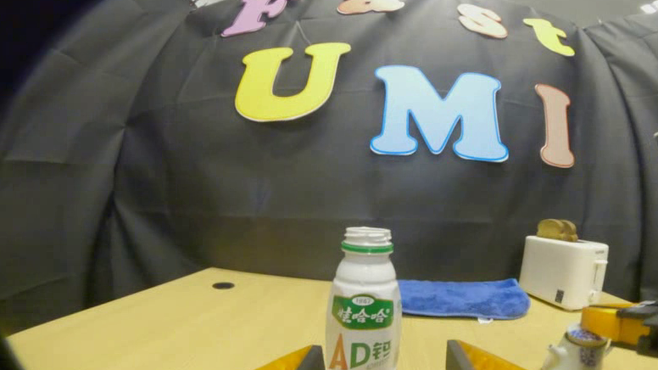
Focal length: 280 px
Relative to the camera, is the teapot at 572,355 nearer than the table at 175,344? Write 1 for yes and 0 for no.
1
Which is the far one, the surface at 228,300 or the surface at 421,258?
The surface at 421,258, it's more distant.
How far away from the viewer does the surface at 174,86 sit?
Close to 87.5 centimeters.
